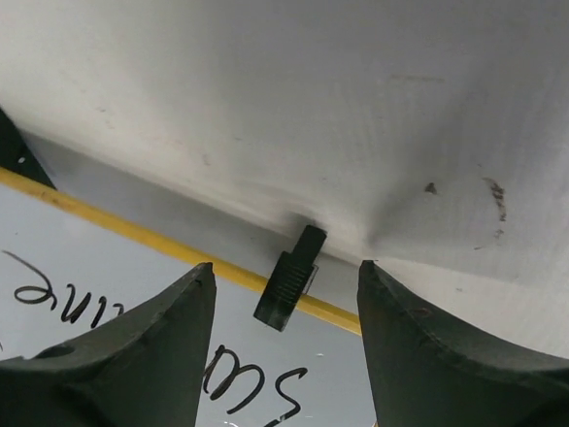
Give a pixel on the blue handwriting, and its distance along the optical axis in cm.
I don't see the blue handwriting anywhere in the frame.
Find the handwriting. Give the pixel, then the depth in cm.
256,382, 18.9 centimetres
